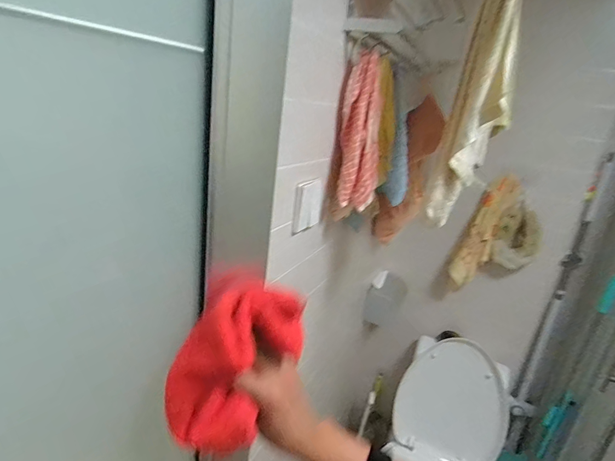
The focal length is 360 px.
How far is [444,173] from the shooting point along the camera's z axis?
639 mm

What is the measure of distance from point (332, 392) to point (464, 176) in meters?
1.354

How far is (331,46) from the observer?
2.093 ft

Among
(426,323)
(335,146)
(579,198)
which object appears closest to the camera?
(335,146)

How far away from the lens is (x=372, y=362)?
1.578 meters

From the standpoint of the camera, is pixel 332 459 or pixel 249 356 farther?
pixel 332 459

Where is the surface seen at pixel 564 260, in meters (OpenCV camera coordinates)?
(0.942, 0.112, 1.300)

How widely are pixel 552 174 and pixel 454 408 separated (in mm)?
850

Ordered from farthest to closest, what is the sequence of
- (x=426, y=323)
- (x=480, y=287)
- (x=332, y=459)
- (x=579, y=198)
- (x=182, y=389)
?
(x=426, y=323) → (x=480, y=287) → (x=579, y=198) → (x=332, y=459) → (x=182, y=389)

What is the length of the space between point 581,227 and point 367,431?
4.060 ft

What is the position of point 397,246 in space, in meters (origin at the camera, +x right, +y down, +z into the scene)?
(0.367, 0.064, 1.466)

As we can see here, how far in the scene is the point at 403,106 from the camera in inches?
34.83

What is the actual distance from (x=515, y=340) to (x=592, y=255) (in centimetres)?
42.2

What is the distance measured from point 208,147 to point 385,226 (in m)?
0.895

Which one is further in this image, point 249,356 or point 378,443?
point 378,443

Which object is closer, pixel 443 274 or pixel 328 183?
pixel 328 183

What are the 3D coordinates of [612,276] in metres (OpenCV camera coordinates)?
(1.100, 0.165, 1.273)

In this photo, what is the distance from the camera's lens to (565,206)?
46.96 inches

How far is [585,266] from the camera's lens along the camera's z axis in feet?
4.245

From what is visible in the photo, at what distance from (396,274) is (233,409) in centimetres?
125.5

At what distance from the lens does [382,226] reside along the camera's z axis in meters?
1.151

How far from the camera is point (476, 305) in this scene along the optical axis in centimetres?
141.8

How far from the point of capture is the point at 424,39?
109.9 cm
